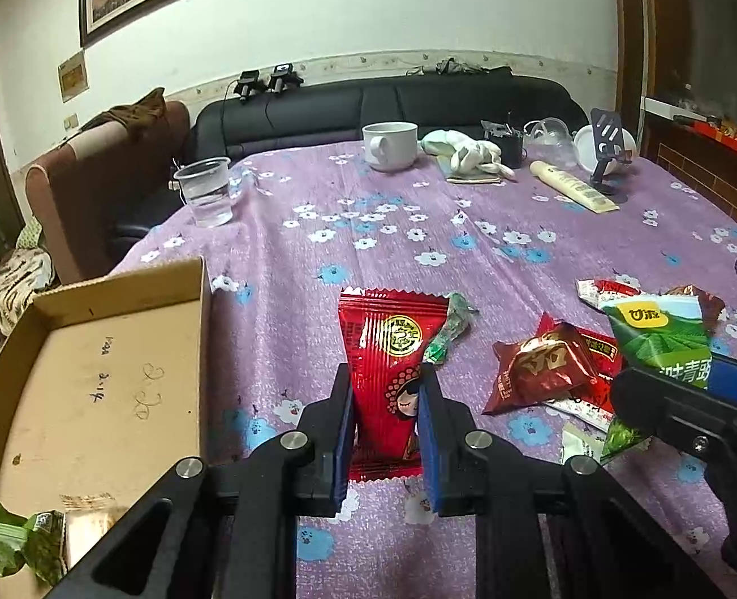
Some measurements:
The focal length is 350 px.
Work out how far point [456, 78] is from point [396, 552]. In centimeters, please. Just the number. 164.3
Which one is more distant from the lens: point [503, 224] or point [456, 78]? point [456, 78]
I want to know how far point [325, 95] is from point [503, 224]. In centimeters, please. Just the number. 132.0
What is the distance between the camera and point [396, 552]? In centimeters, please. Just the number. 12.3
From the camera's point of view, which is nearer: point [380, 251] or point [325, 95]? point [380, 251]
